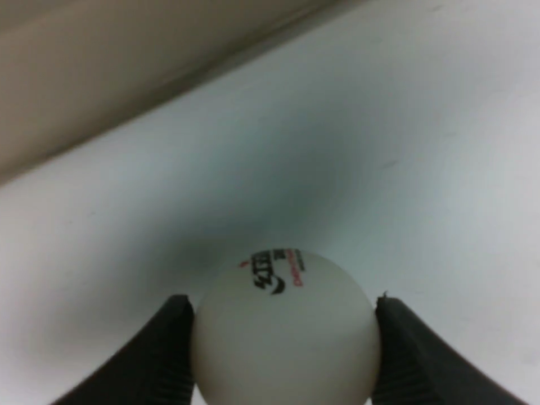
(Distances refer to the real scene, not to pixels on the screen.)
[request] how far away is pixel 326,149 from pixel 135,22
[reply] That's roughly 74 mm.
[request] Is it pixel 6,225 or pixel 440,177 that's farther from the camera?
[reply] That would be pixel 440,177.
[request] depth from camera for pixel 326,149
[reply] Its depth is about 165 mm.
